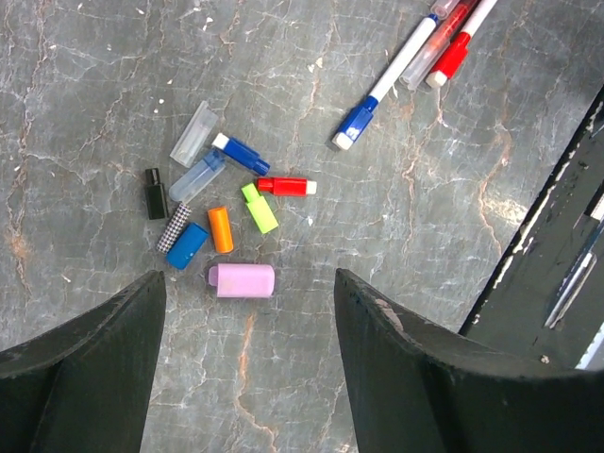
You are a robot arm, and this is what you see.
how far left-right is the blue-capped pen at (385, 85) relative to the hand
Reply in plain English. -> 94 millimetres to the right.
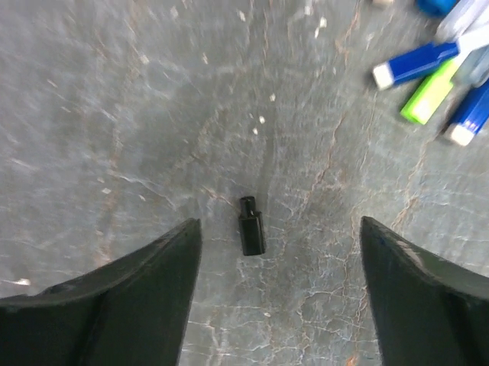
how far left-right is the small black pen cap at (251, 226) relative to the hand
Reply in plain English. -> 16 millimetres to the left.
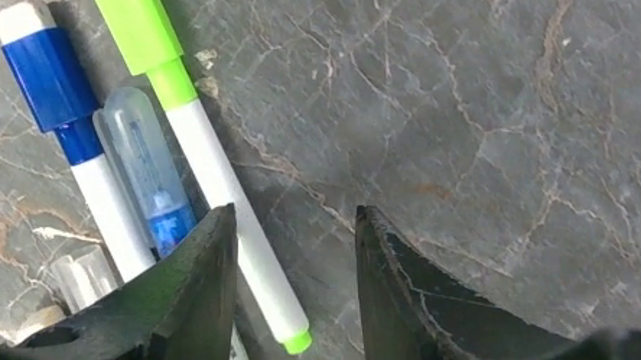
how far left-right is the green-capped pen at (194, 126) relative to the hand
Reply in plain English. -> 25 millimetres to the left.
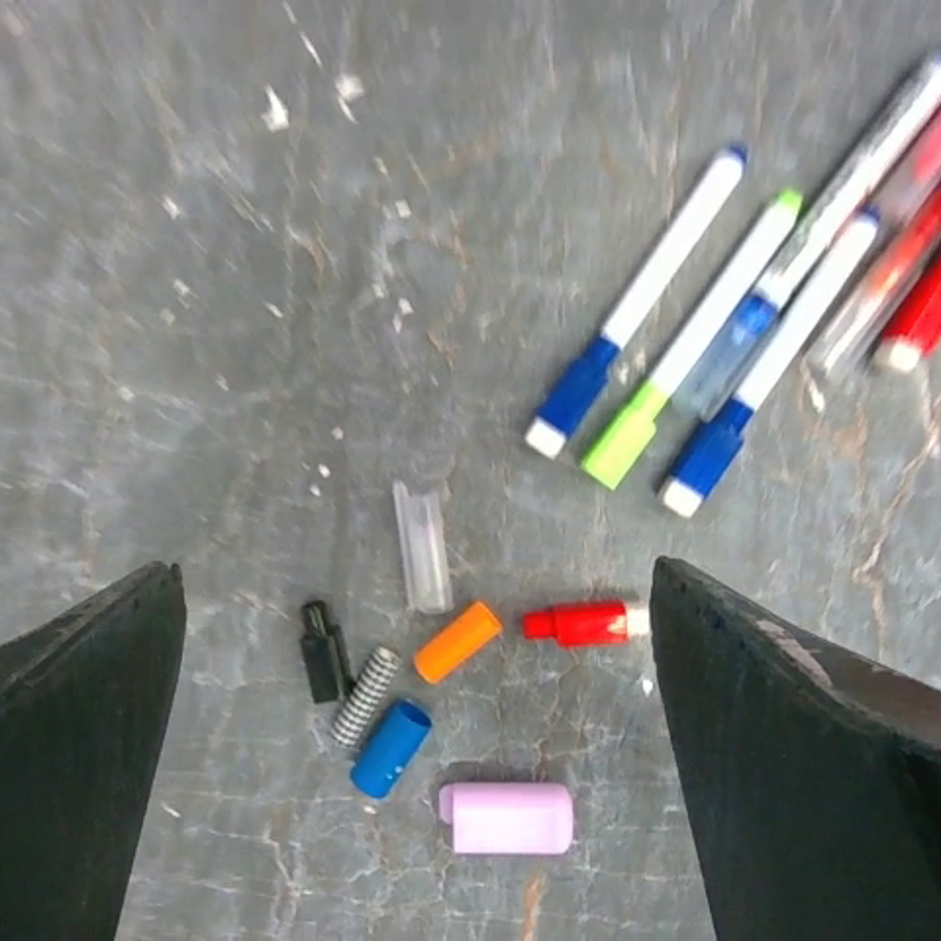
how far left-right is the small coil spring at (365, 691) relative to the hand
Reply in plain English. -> 18 millimetres to the left.
